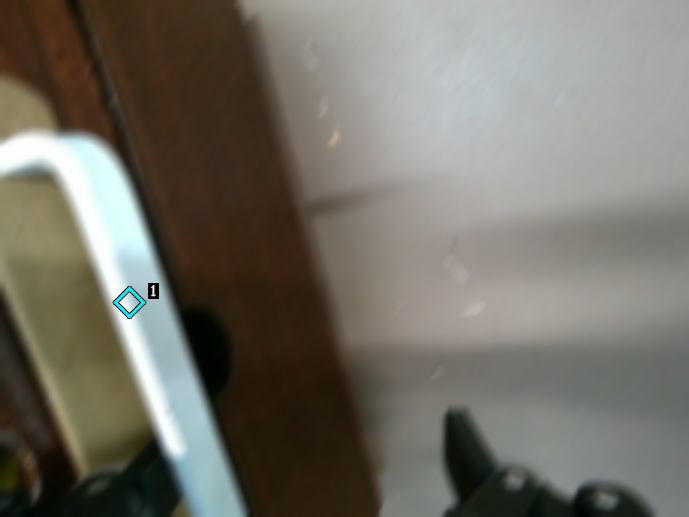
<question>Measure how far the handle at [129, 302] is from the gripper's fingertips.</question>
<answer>9.0cm</answer>
